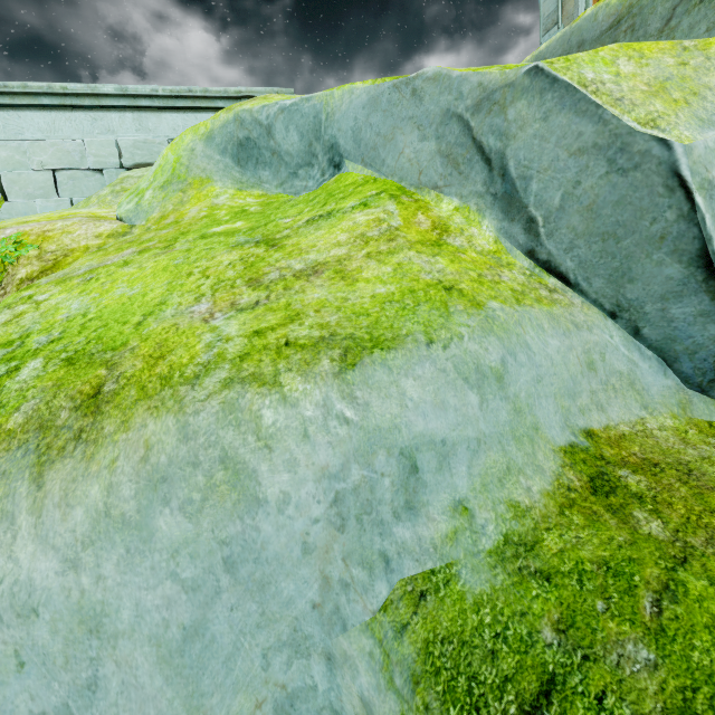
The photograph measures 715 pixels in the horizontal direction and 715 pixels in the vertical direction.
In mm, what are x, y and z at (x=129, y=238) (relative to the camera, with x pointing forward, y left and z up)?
(3131, 2001, 1042)

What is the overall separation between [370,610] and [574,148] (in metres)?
2.17

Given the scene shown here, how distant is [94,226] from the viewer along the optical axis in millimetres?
3547

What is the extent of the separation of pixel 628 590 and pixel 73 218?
211 inches

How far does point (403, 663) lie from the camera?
1.06m

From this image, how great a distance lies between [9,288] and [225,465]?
3.35 metres

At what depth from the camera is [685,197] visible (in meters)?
1.45

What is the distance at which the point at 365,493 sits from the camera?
1.17 meters

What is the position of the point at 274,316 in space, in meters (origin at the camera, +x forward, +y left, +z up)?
(1.47, 0.34, 0.17)

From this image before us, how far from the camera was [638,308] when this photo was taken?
5.53ft

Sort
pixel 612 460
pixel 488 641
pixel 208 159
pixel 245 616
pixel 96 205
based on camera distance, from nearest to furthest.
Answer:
pixel 488 641 < pixel 245 616 < pixel 612 460 < pixel 208 159 < pixel 96 205

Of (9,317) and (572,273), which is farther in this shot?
(9,317)

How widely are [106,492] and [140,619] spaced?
0.39 m

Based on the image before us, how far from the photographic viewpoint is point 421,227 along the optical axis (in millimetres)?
2139

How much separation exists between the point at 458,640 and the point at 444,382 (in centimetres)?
77

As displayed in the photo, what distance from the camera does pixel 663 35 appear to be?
10.8ft

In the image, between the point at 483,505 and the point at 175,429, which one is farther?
the point at 483,505

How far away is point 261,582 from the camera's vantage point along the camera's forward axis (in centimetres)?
112

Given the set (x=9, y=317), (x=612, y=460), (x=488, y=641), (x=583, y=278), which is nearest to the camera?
(x=488, y=641)

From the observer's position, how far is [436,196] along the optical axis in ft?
8.16

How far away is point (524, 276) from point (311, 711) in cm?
205

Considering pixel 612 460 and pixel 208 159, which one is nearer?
pixel 612 460

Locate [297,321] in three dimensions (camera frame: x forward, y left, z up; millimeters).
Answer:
(1421, 238, 144)
